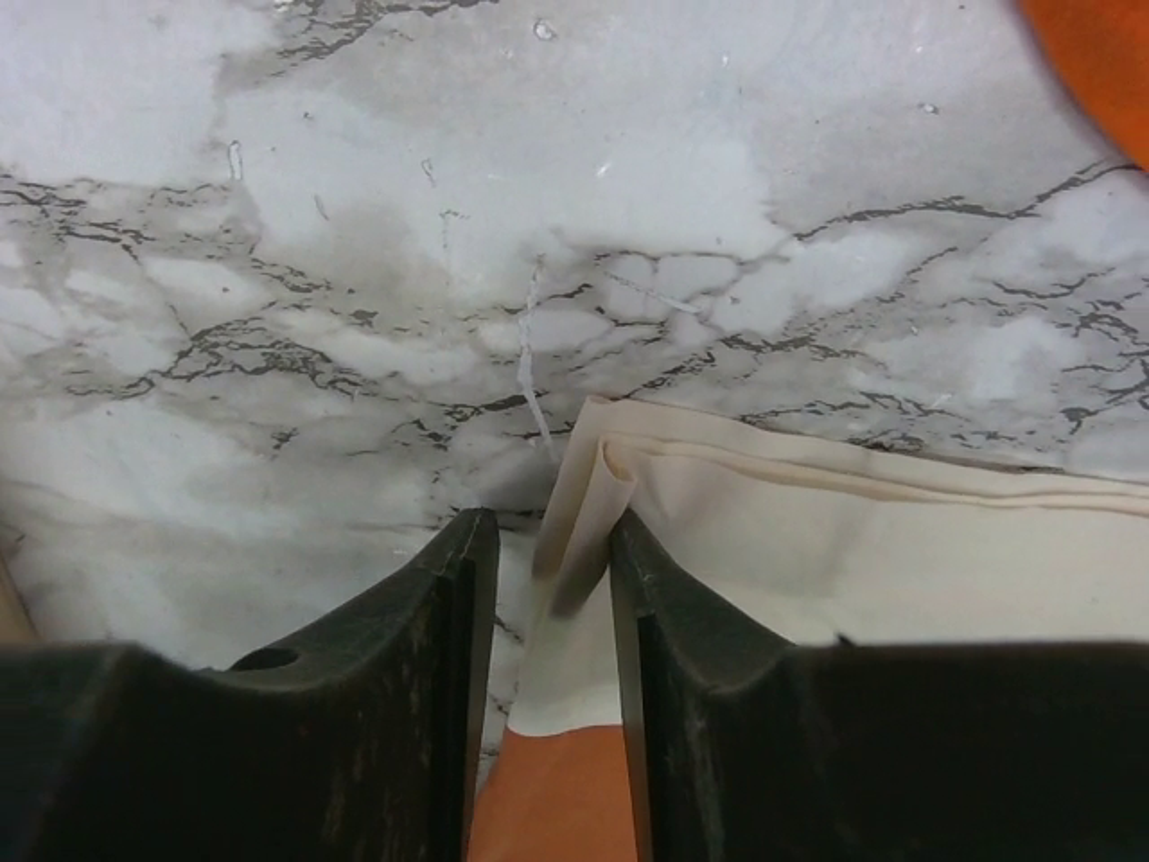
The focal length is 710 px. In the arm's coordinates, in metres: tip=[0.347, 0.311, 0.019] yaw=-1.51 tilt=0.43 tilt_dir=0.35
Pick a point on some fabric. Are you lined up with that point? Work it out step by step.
Fabric: at (1096, 40)
Where the gripper would land: (554, 520)
Gap right in the picture: about 0.081 m
Gap up in the picture: about 0.088 m
Picture right, in the arm's axes = (cos(yaw), sin(yaw)) = (cos(-1.51), sin(-1.51)) = (0.061, -0.998)
Picture up, in the arm's axes = (-sin(yaw), cos(yaw)) = (0.998, 0.061)
Move = gap right * picture right + gap up * picture up = 0.081 * (0.061, -0.998) + 0.088 * (0.998, 0.061) = (0.093, -0.075) m
New position = tip + move = (0.347, 0.311) + (0.093, -0.075) = (0.440, 0.236) m
Distance to move = sqrt(0.093^2 + (-0.075)^2) = 0.119 m
Lined up (within 0.02 m)? 0.119 >= 0.02, so no
